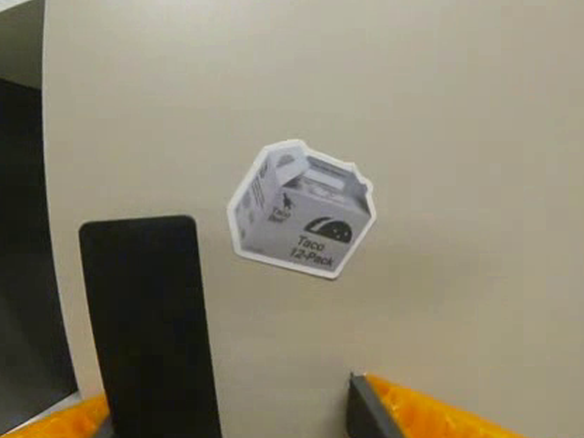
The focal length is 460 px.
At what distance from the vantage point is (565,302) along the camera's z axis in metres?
0.161

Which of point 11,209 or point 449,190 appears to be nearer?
point 449,190

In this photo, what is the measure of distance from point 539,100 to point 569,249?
0.227 ft

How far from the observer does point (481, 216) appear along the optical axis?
0.157m

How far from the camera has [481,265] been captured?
158 mm

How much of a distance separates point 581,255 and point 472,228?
58 mm

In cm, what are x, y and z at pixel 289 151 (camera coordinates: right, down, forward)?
(-0.1, -2.6, 15.3)

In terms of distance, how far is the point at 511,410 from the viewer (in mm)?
162

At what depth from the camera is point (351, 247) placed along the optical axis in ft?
0.510

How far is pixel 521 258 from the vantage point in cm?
15.9

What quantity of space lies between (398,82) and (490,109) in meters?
0.039

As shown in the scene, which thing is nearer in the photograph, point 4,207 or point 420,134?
point 420,134

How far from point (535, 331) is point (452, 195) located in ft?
0.250

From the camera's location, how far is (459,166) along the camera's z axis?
0.512 feet

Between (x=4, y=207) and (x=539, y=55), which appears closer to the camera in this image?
(x=539, y=55)

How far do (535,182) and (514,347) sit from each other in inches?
2.93

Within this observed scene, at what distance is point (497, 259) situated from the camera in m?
0.159

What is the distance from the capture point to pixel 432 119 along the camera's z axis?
0.155 meters

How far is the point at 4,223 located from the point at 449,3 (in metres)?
0.453

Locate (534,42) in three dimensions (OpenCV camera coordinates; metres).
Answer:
(0.105, -0.080, 0.155)

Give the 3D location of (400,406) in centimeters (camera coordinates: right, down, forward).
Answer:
(3.6, 6.9, 13.1)
